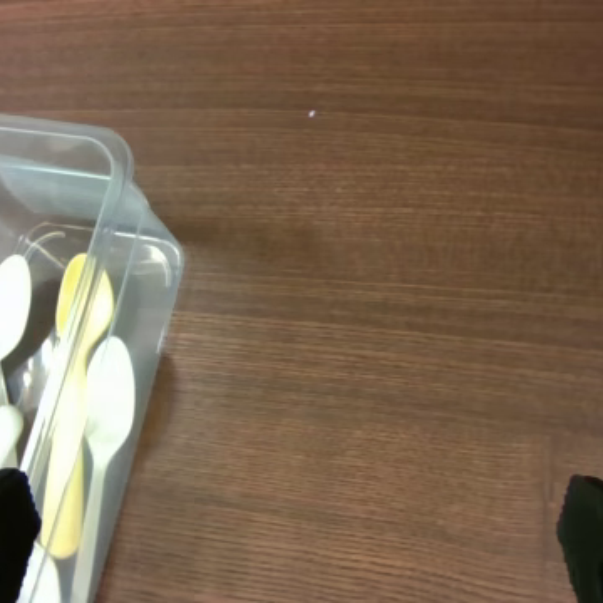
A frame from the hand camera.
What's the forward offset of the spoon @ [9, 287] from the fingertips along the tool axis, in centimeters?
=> 20.7 cm in the pointing direction.
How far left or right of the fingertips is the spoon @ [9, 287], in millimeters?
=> It's 163 mm to the left.
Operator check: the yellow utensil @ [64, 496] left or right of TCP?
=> Confirmed: left.
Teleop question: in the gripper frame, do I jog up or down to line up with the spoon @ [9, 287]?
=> For pointing at the spoon @ [9, 287], the required vertical shift in the end effector's frame is down.
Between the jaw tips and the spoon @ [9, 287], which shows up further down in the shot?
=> In the shot, the jaw tips appear further down.
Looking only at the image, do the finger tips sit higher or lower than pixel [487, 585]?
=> The finger tips are higher in the image.
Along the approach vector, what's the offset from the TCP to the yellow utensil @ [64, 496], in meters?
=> I'd say 0.135 m.
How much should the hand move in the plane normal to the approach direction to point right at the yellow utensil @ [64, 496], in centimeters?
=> Go 11.8 cm to the left and 13.3 cm down.
